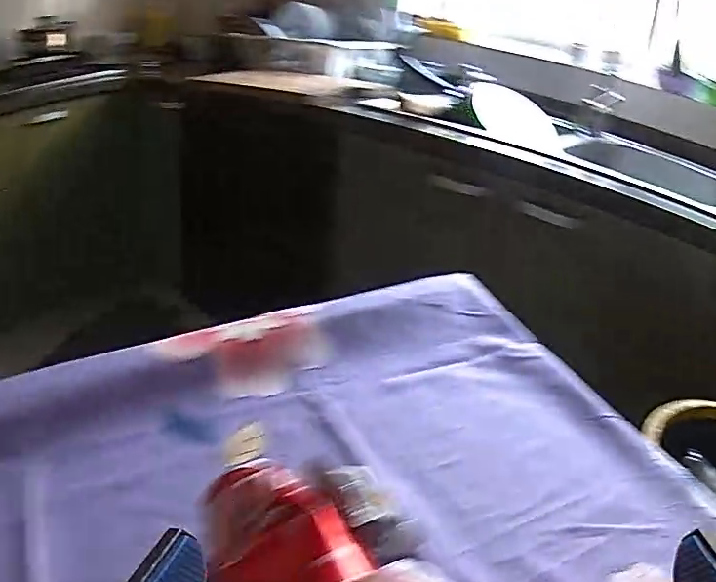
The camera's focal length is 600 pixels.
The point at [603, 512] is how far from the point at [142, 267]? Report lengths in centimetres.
It comes to 184.6 centimetres.

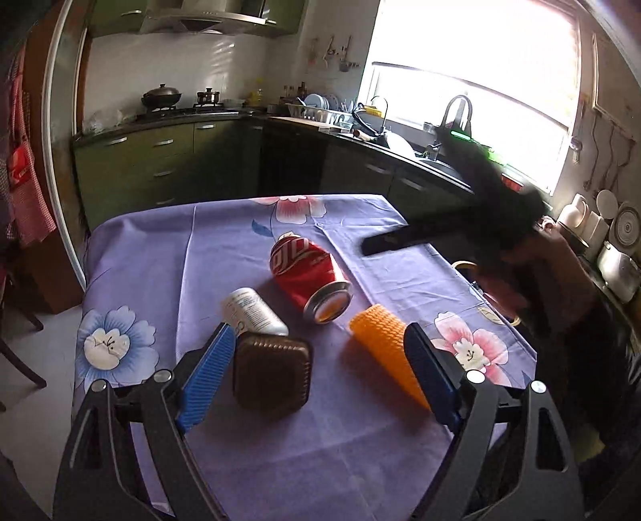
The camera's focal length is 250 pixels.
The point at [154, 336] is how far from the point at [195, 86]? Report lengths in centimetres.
It comes to 217.4 centimetres.

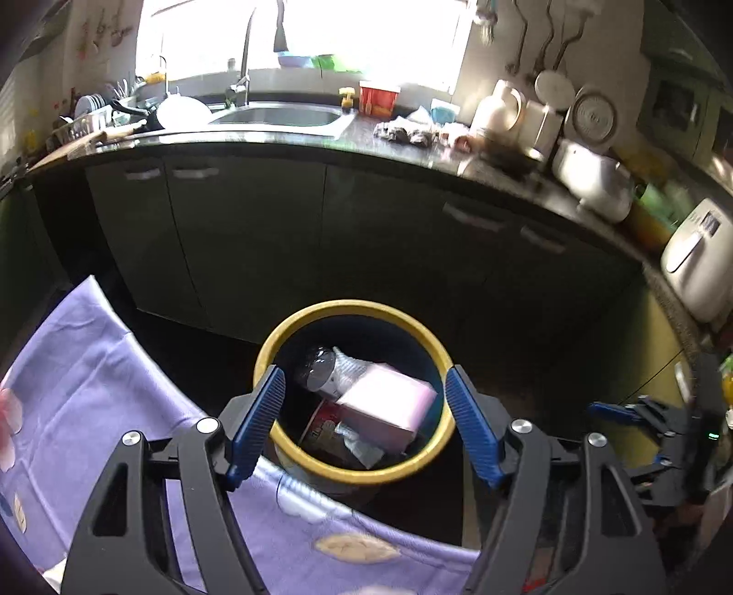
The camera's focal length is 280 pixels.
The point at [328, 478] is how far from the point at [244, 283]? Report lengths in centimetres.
It comes to 63.9 centimetres.

